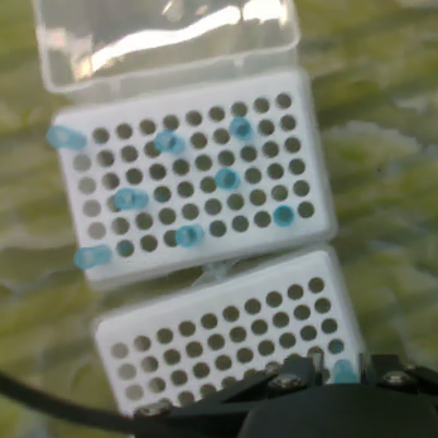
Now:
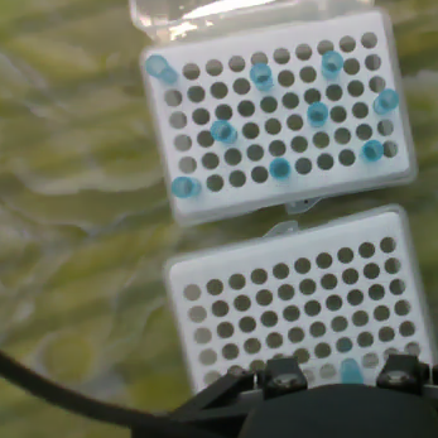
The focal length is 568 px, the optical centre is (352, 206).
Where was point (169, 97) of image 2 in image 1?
[78, 163]
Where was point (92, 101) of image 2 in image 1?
[14, 157]
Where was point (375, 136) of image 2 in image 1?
[291, 198]
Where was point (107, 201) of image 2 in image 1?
[31, 258]
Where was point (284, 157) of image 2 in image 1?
[197, 220]
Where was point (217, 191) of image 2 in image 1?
[128, 256]
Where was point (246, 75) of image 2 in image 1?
[155, 139]
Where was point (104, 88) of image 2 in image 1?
[25, 144]
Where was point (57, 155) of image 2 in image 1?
out of view
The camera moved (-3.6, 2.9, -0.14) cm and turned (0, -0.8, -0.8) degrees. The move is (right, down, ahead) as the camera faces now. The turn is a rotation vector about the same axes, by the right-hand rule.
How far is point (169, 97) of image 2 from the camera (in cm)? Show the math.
Same point in image 1: (78, 163)
Lens distortion: small
Without the rotation = (78, 163) rotated by (0, 0.8, 0.8) degrees = (88, 160)
Disparity in x = 88 − 169 = -81 px
Pixels from centre = 88 − 352 = -264 px
Depth = (focal length × move right − pixels from centre × move ahead) / disparity = (568 × (-3.6) − (-264) × (-0.14)) / (-81) = (-2044.8 − 36.96) / (-81) = -2081.76 / (-81) = 25.7 cm
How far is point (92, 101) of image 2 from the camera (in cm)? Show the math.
Same point in image 1: (14, 157)
Lens distortion: small
Without the rotation = (14, 157) rotated by (0, 0.8, 0.8) degrees = (25, 153)
Disparity in x = 25 − 92 = -67 px
Pixels from centre = 25 − 352 = -327 px
Depth = (focal length × move right − pixels from centre × move ahead) / disparity = (568 × (-3.6) − (-327) × (-0.14)) / (-67) = (-2044.8 − 45.78) / (-67) = -2090.58 / (-67) = 31.2 cm
